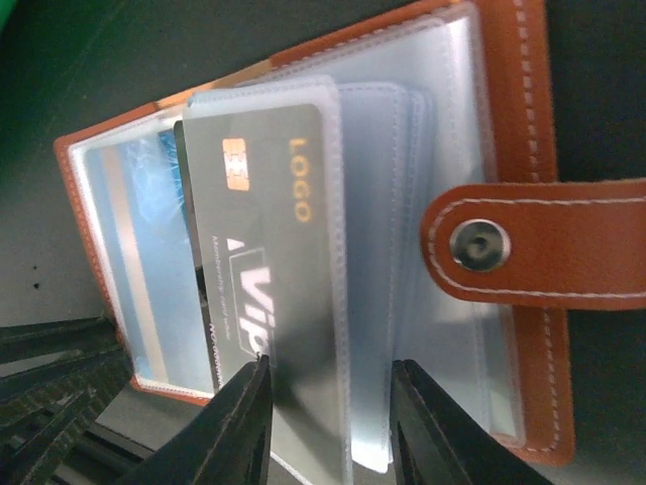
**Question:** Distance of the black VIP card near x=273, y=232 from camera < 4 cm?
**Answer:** No.

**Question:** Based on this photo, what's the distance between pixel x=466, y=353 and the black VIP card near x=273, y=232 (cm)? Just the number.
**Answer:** 5.1

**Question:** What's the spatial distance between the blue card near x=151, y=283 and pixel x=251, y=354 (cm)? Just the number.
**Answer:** 5.6

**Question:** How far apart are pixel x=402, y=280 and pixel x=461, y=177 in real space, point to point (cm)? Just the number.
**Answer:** 2.5

